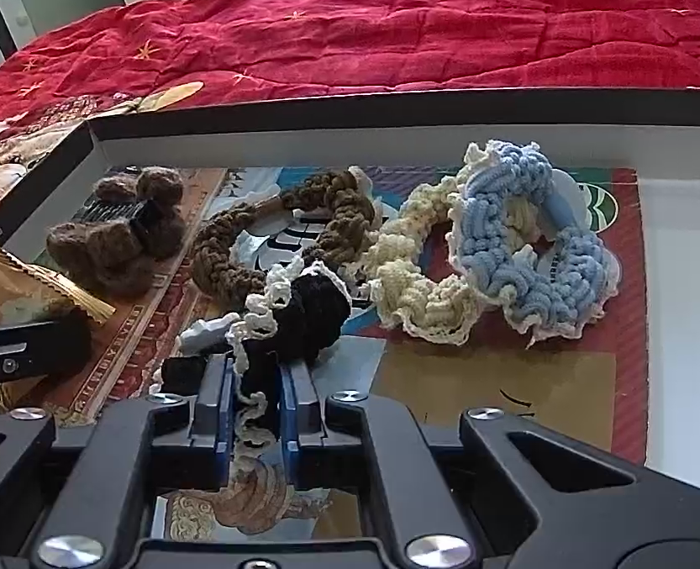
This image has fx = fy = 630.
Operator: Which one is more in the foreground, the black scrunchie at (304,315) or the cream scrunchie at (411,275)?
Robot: The black scrunchie.
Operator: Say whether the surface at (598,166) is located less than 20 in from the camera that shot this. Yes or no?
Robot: Yes.
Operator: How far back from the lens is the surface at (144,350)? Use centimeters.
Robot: 21.6 cm.
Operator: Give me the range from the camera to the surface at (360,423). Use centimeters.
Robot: 9.6 cm.
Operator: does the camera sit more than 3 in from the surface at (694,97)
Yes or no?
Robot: Yes.
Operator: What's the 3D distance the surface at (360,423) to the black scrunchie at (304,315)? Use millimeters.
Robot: 49 mm.
